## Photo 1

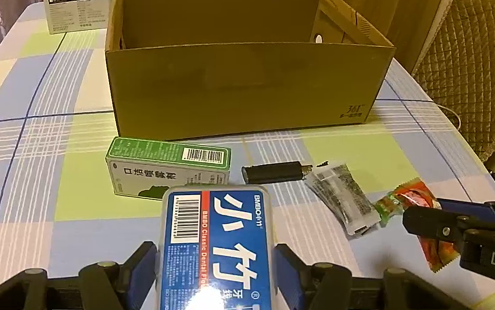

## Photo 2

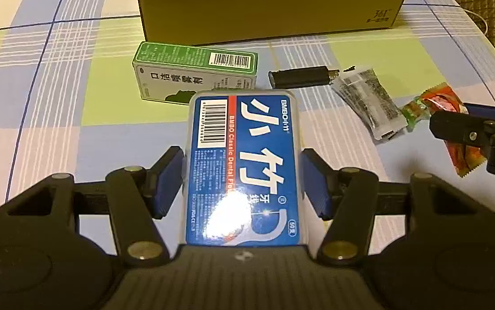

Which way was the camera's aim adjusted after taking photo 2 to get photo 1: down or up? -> up
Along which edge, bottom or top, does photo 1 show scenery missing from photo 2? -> top
